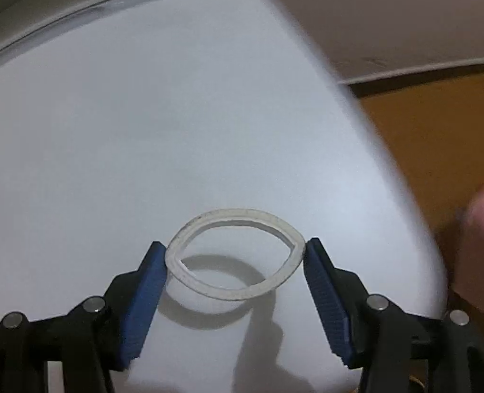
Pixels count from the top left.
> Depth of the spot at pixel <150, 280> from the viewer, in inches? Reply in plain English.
The camera sees the spot at pixel <150, 280> at a depth of 3.7 in.
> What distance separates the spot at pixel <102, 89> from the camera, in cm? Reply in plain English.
The spot at pixel <102, 89> is at a depth of 20.2 cm.
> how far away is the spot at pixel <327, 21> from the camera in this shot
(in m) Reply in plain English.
The depth of the spot at pixel <327, 21> is 0.628 m.
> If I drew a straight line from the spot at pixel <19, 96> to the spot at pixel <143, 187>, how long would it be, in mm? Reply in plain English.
The actual distance between the spot at pixel <19, 96> and the spot at pixel <143, 187> is close to 178 mm.
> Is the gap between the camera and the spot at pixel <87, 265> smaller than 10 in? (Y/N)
Y
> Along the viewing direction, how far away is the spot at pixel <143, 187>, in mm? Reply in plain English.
The camera sees the spot at pixel <143, 187> at a depth of 170 mm.
